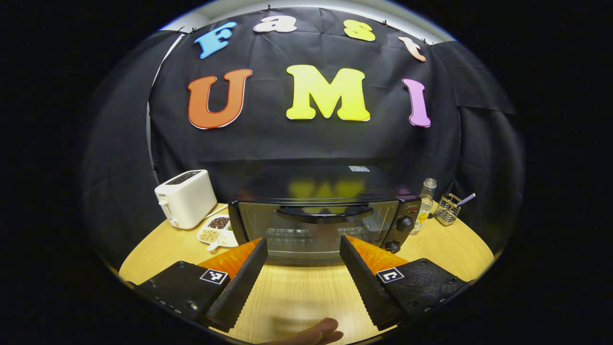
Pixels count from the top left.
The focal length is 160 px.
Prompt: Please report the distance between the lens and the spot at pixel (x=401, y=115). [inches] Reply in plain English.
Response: From the lens, the spot at pixel (x=401, y=115) is about 20.5 inches away.

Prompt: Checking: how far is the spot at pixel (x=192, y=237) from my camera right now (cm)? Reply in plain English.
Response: Relative to the camera, the spot at pixel (x=192, y=237) sits at a depth of 32.7 centimetres.

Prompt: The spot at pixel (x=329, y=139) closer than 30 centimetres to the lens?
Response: no

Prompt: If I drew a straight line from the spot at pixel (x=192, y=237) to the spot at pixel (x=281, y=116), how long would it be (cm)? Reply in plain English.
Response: The spot at pixel (x=192, y=237) and the spot at pixel (x=281, y=116) sit about 55.2 centimetres from each other.

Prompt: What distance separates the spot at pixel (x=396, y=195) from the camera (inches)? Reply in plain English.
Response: The depth of the spot at pixel (x=396, y=195) is 8.8 inches.

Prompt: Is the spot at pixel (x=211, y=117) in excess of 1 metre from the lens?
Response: no

